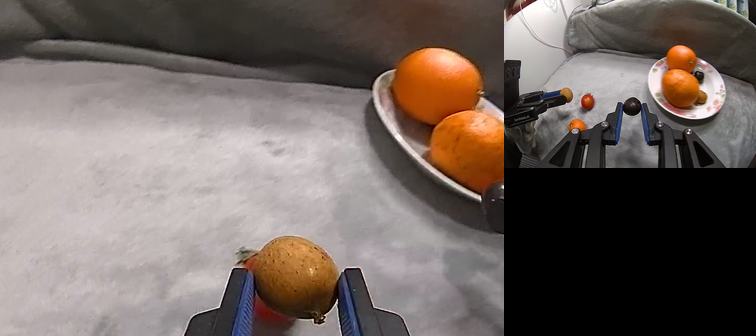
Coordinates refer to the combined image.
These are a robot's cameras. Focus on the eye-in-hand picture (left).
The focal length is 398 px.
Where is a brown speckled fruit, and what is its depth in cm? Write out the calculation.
Position in the image: (297, 277)
Edge pixels: (287, 315), (298, 237)
Size in pixels = √((298 - 287)² + (315 - 237)²) = 79 px
Actual size ≈ 2.4 cm
Distance from the camera = focal length · actual size / size in pixels = 398 · 2.4 / 79 = 12.1 cm
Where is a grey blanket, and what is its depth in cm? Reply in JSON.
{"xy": [46, 162], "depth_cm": 19.9}
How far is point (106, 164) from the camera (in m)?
0.21
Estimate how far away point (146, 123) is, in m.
0.25
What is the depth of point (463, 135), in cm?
25.9
